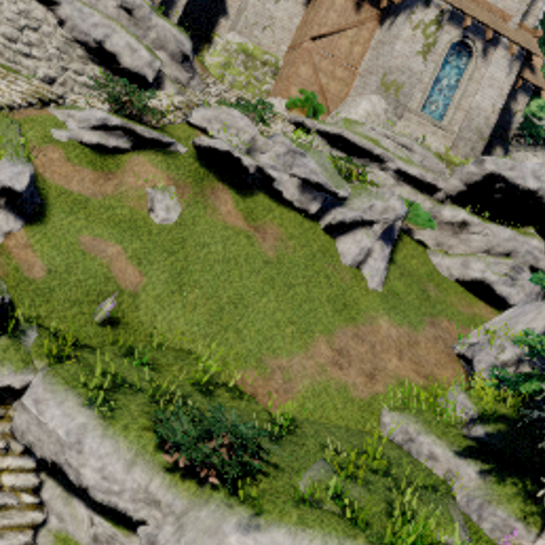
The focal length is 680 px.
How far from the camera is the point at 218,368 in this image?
51.9ft

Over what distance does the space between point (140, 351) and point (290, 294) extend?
5.45m

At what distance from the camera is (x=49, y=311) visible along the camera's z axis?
14514mm

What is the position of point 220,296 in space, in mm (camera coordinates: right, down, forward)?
(-1400, 562, 17743)

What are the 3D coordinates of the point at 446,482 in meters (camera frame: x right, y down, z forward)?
(3.47, 4.16, 14.26)

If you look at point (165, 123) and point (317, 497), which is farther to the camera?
point (165, 123)

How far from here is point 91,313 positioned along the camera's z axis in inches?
602

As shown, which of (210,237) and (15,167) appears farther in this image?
(210,237)

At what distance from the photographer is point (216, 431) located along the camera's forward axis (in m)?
11.1

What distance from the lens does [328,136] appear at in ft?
93.7

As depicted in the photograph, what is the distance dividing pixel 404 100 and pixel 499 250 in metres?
8.17

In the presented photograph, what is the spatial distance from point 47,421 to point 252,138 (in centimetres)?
1140

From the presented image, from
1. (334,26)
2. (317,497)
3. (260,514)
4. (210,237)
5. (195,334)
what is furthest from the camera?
(334,26)

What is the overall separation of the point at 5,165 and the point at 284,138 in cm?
894

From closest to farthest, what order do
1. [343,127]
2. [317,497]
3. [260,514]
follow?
[260,514], [317,497], [343,127]

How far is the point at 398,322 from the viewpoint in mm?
20788

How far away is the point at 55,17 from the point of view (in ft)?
76.9

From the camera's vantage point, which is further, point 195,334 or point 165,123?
point 165,123

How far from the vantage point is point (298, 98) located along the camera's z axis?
98.0ft

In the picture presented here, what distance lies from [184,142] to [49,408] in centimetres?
1052

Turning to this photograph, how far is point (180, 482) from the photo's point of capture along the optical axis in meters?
11.0

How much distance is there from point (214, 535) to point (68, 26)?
19.4 m

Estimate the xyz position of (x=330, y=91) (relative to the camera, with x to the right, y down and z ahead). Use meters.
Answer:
(2.73, -8.82, 32.12)
